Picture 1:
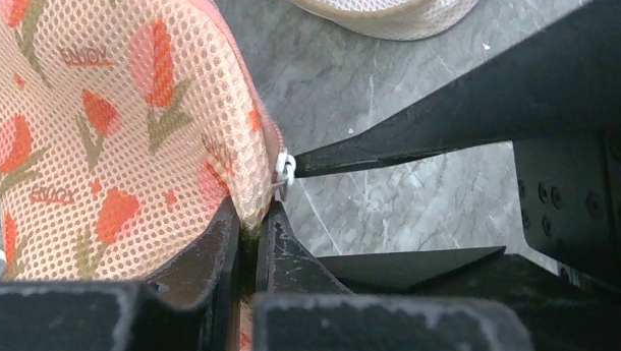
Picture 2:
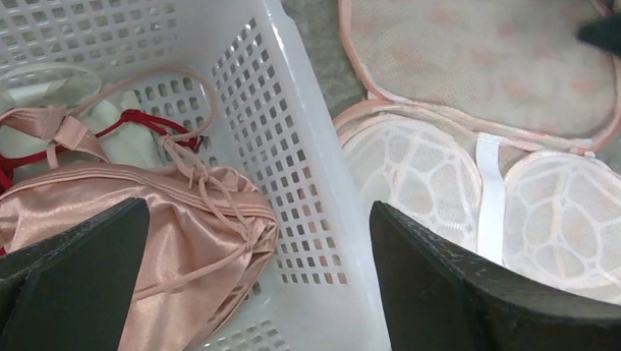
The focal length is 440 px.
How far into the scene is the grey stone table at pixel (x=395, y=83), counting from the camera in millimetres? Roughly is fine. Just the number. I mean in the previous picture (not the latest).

331

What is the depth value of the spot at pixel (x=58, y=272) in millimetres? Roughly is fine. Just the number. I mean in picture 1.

169

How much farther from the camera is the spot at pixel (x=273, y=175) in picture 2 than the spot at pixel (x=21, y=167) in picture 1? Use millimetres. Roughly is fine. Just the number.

104

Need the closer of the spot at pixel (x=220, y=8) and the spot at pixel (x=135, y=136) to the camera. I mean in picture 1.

spot at pixel (x=135, y=136)

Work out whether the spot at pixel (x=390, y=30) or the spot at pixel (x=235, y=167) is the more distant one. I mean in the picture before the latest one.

spot at pixel (x=390, y=30)

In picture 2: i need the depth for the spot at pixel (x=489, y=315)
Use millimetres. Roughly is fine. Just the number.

71

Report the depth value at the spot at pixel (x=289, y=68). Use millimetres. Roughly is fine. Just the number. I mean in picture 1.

318

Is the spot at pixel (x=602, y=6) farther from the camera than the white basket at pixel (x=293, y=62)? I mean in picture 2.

Yes.

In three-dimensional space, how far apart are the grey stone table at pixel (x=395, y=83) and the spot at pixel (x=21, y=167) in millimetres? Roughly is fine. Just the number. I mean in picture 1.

250

